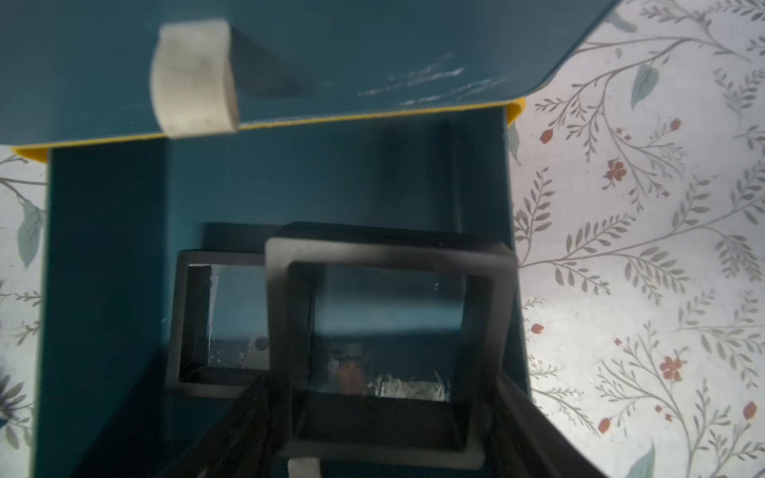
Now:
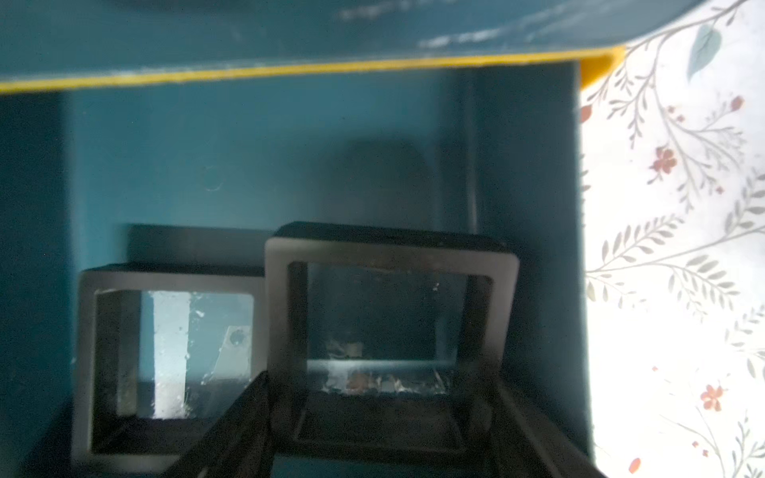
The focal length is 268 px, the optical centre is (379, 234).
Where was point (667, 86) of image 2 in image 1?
[614, 113]
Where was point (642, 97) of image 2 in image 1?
[594, 122]
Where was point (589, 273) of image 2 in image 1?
[556, 261]
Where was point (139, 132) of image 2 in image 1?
[214, 158]
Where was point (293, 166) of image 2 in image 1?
[322, 180]
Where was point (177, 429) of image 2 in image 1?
[235, 372]
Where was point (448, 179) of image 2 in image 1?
[437, 187]
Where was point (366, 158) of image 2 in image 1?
[375, 173]
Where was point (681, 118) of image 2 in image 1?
[628, 137]
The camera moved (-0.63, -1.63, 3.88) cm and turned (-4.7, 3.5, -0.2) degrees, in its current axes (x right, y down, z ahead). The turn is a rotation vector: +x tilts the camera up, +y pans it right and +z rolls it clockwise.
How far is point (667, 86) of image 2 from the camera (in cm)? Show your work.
In image 1: (614, 113)
Lens distortion: small, but non-square pixels can throw off triangulation
Depth by eye ≈ 14.1 cm
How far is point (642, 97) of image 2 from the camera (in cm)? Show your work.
In image 1: (594, 122)
Lens distortion: small, but non-square pixels can throw off triangulation
Depth by eye ≈ 14.0 cm
